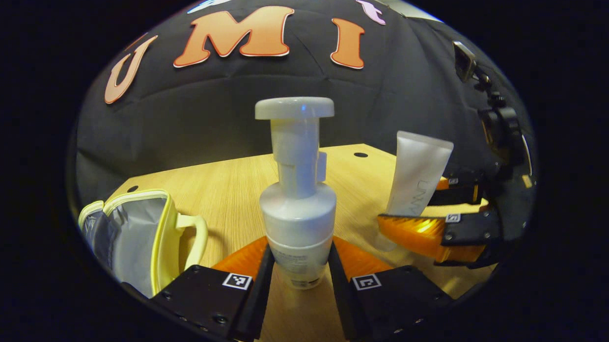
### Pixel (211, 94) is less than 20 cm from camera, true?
no

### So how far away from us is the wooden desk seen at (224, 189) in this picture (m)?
0.362 m

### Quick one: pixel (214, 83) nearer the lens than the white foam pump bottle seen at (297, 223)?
no

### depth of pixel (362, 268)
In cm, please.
8.0 cm

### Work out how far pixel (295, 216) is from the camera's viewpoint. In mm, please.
77 mm

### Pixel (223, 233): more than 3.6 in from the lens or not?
yes

